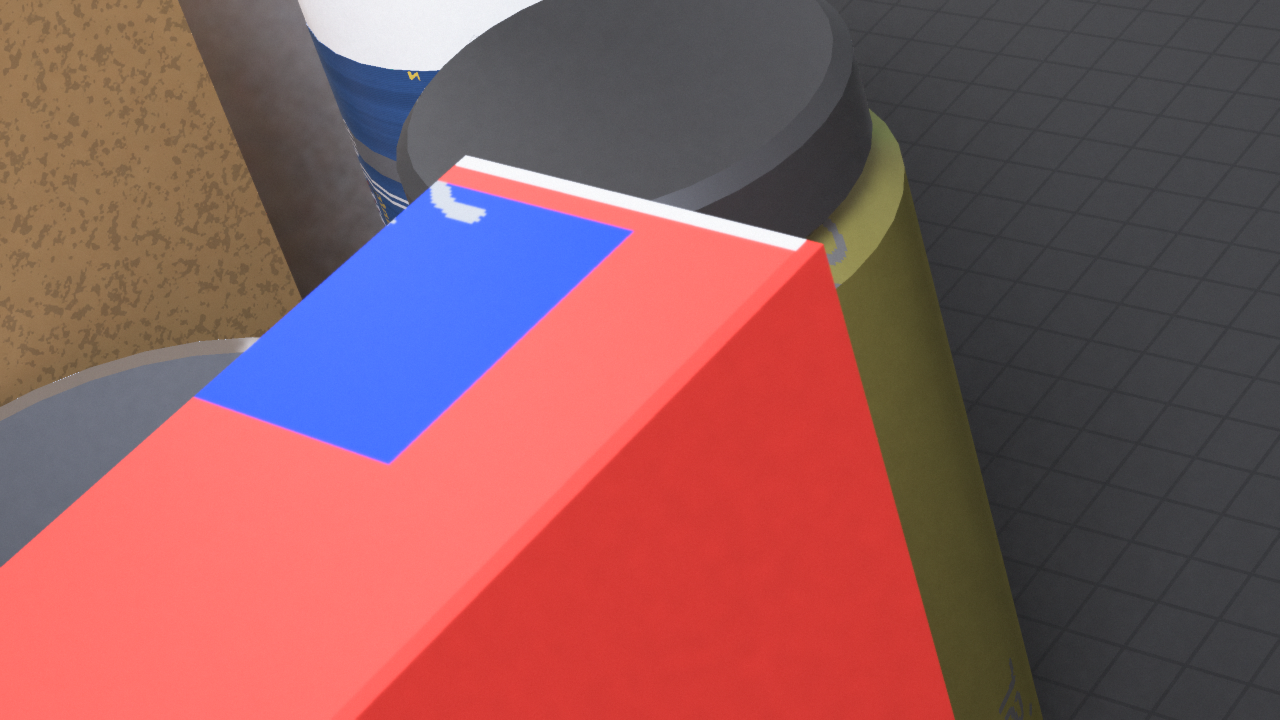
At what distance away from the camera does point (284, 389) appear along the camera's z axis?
0.22m

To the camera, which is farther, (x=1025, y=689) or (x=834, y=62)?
(x=1025, y=689)

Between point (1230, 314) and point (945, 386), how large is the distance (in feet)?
0.44

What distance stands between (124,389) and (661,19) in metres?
0.08

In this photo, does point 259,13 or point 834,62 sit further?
point 259,13

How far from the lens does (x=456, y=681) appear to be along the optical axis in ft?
0.64

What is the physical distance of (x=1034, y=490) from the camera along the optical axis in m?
0.46

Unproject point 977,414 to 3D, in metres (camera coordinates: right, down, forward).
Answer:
(0.056, 0.009, 0.483)

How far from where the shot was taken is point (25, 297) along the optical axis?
37.4cm

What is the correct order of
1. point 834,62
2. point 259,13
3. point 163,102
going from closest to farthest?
point 834,62
point 163,102
point 259,13

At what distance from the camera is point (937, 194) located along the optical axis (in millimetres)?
535

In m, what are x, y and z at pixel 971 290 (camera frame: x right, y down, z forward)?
(0.058, -0.012, 0.510)

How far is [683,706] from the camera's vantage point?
21.6 cm

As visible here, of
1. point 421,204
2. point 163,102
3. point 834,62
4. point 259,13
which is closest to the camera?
point 421,204

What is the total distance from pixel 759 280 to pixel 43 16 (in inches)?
6.94

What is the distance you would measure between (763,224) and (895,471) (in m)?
0.04

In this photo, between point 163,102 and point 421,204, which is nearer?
point 421,204

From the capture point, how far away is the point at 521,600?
0.653ft

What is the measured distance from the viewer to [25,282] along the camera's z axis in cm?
37.4

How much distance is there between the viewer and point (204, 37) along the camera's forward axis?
1.616 feet

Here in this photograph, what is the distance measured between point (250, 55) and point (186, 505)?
0.29m

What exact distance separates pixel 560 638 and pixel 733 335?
2.6 centimetres

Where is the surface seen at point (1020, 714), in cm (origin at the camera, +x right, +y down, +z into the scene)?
(5.2, 4.8, 39.6)
